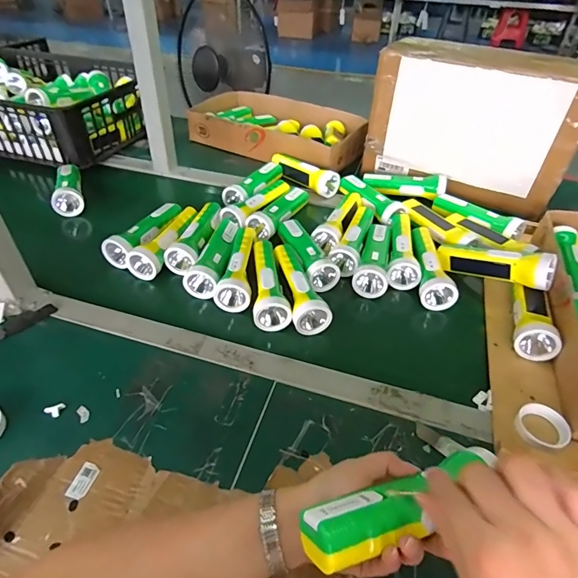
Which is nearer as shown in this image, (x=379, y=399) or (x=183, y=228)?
(x=379, y=399)

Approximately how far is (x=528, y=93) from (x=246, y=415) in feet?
2.346

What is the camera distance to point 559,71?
2.249 ft

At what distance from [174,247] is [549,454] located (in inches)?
22.47

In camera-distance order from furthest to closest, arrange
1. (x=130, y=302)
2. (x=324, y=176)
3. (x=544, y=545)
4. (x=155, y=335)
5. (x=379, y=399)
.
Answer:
(x=324, y=176), (x=130, y=302), (x=155, y=335), (x=379, y=399), (x=544, y=545)

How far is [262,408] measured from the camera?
483mm

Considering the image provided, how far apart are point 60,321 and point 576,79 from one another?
899mm

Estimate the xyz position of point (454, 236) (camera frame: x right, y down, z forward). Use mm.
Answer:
(286, -92, 696)

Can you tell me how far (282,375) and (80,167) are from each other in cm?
71.6

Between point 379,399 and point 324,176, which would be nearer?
point 379,399

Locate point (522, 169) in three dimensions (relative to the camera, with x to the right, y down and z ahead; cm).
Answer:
(44.6, -22.8, 76.6)

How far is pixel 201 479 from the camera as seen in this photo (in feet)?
1.376

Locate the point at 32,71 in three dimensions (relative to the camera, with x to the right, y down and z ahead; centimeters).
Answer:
(-84.1, -71.3, 131.9)

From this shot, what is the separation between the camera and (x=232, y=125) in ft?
3.169

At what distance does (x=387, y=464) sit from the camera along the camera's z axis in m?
0.325

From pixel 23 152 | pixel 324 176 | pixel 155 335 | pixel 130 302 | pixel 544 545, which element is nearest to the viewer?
pixel 544 545

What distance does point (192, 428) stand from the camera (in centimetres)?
46.1

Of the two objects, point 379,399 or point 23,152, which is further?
point 23,152

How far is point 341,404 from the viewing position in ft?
1.605

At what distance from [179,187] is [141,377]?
59.3cm

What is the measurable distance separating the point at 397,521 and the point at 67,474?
13.33 inches

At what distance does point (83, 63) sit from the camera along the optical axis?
1204mm

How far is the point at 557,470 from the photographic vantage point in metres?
0.422
